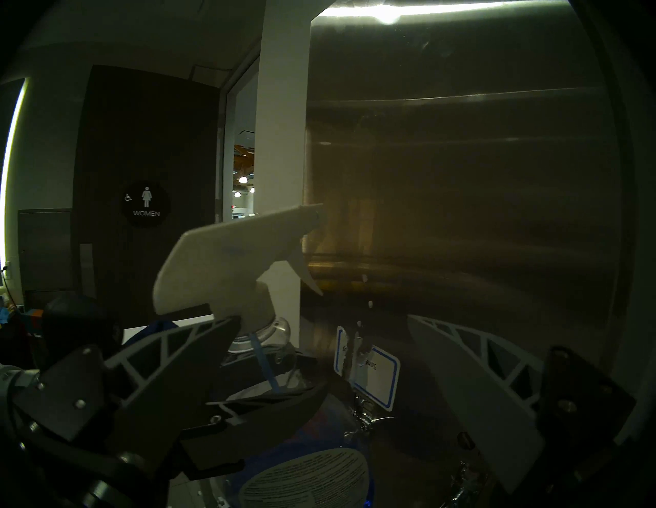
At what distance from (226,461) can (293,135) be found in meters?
0.458

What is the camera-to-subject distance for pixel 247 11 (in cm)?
110.4

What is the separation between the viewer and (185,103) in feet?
5.027

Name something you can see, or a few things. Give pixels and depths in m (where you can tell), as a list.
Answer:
- panel [460,176]: 0.168 m
- blue-bordered sticker [376,376]: 0.237 m
- white trigger nozzle [226,263]
- WOMEN sign [145,203]: 1.464 m

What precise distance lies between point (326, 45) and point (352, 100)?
101mm

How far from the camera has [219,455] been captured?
0.334 feet

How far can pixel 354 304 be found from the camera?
0.840ft

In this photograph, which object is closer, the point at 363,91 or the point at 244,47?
the point at 363,91

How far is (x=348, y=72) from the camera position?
250 mm

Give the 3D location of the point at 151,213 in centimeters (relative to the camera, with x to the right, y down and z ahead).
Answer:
(-110.4, -24.6, 148.9)

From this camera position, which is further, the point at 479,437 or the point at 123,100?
the point at 123,100

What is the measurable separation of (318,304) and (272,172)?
320mm

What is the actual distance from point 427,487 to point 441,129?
31.0 cm

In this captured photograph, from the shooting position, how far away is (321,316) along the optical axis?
30.0 cm

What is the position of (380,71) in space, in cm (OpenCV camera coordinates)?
(5.3, -17.1, 21.7)

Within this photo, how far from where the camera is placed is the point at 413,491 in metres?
0.198

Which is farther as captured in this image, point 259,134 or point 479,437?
point 259,134

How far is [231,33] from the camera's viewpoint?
4.088 feet
